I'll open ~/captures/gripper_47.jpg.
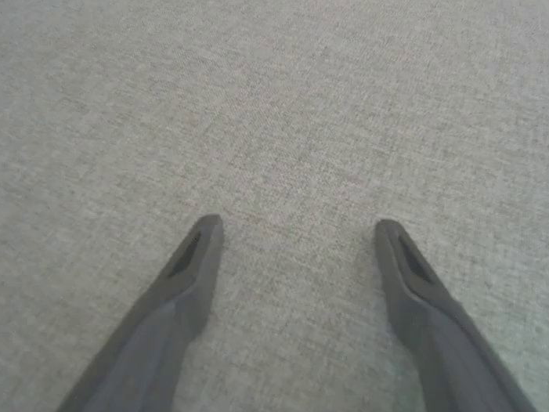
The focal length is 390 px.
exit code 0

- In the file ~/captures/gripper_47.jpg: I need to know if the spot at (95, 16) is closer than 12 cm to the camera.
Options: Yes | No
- No
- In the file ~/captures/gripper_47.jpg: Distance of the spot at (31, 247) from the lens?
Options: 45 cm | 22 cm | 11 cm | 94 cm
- 11 cm
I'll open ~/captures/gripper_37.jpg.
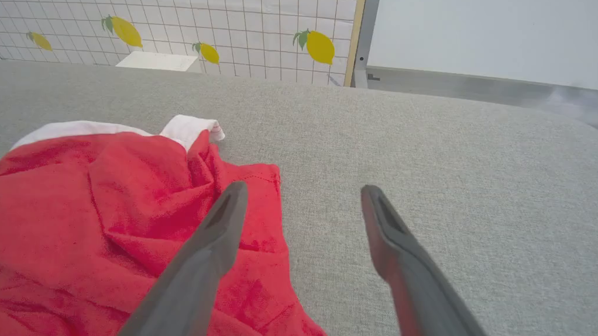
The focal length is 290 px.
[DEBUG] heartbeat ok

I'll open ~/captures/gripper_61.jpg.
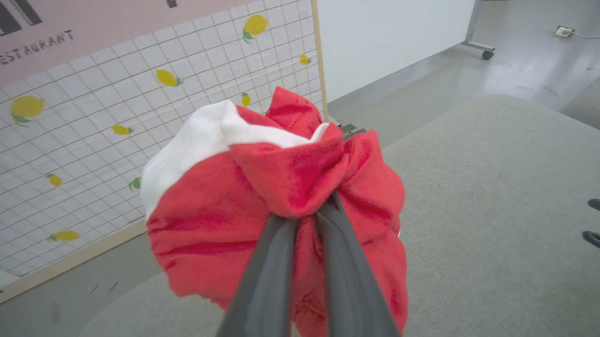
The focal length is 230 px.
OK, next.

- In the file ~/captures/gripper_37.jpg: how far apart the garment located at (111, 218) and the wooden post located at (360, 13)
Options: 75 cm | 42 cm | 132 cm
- 75 cm
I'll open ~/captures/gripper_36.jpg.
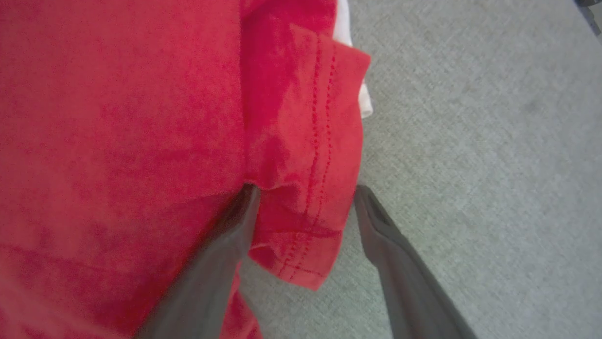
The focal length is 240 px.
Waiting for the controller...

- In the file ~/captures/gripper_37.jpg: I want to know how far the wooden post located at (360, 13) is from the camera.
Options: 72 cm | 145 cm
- 72 cm
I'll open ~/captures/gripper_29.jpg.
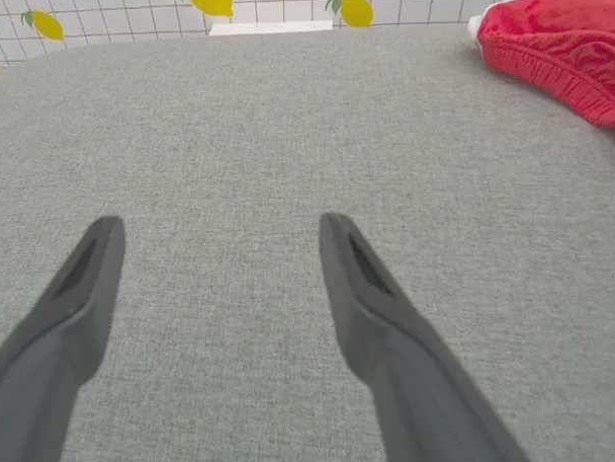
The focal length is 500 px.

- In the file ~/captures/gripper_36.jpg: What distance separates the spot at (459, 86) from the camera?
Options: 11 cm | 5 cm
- 11 cm
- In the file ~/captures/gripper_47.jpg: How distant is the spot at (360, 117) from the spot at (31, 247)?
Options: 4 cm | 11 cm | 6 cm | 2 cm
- 11 cm
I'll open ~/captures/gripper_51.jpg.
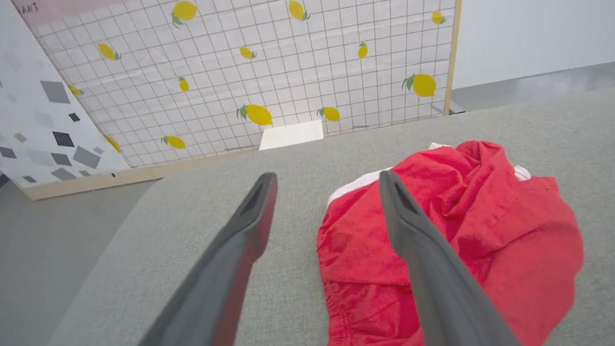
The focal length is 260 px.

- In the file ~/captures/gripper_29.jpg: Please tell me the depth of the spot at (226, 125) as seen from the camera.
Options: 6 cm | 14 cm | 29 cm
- 29 cm
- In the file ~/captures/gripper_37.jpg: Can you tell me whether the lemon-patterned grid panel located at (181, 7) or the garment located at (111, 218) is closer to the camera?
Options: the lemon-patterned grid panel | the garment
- the garment
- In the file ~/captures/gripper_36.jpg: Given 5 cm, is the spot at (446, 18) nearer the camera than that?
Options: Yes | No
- No
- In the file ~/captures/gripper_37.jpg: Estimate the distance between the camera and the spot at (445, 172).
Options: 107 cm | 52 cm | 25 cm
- 25 cm
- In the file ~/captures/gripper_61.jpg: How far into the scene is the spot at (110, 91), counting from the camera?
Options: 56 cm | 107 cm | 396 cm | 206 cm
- 56 cm
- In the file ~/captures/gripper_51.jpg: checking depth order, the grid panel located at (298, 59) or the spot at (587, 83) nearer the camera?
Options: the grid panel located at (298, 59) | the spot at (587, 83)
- the grid panel located at (298, 59)
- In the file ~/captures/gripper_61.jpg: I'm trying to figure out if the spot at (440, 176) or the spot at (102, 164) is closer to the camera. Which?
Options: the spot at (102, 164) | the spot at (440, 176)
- the spot at (440, 176)
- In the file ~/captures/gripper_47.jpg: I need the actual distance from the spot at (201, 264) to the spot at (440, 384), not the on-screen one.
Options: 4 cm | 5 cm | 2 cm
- 5 cm
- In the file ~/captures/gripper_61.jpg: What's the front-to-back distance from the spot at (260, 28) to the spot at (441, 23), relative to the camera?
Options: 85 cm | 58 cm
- 58 cm
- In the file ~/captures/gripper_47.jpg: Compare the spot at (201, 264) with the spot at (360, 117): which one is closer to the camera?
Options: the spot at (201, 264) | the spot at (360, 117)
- the spot at (201, 264)
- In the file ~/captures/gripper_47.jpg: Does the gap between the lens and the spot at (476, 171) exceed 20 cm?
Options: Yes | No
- No
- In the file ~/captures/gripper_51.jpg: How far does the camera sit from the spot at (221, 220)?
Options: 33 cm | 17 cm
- 33 cm
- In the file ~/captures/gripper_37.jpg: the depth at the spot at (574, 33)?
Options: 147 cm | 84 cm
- 84 cm
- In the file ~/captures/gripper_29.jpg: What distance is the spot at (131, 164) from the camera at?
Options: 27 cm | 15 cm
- 27 cm
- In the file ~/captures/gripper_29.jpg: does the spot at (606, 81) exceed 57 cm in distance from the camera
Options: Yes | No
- No
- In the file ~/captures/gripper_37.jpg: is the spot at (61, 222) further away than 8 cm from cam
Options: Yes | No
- Yes
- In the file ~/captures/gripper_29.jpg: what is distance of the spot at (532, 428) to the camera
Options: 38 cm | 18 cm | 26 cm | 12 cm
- 18 cm
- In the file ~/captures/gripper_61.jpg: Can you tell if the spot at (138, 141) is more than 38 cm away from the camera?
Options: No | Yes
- Yes
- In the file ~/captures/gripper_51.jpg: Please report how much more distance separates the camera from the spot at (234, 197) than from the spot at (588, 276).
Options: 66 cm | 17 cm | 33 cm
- 17 cm
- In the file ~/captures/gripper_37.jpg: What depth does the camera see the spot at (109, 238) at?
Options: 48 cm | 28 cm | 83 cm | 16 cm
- 16 cm
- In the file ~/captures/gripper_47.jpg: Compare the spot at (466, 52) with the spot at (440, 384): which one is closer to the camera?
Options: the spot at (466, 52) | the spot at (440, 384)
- the spot at (440, 384)
